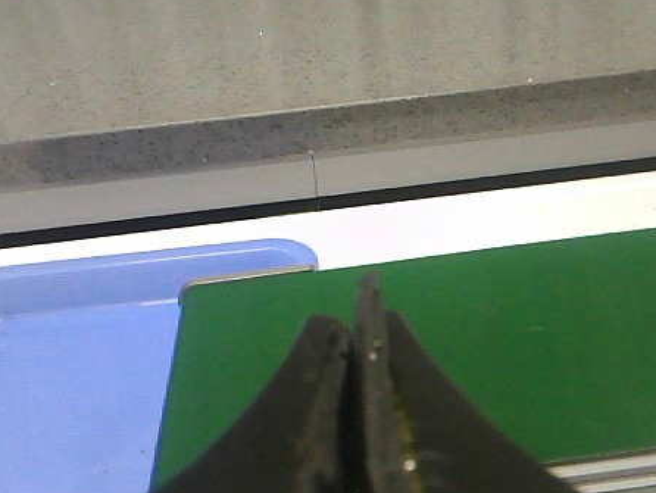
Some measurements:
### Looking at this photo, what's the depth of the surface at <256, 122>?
562 millimeters

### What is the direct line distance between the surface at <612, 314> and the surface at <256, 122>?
308 millimeters

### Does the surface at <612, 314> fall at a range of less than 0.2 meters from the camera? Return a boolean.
false

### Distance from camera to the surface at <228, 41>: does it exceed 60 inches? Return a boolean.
false

